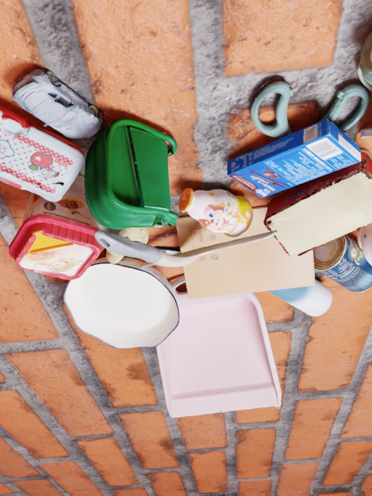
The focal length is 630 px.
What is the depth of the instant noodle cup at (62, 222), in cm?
88.3
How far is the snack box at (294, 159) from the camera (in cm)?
84.5
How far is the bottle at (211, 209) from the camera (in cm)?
92.4
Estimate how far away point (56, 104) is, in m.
0.748
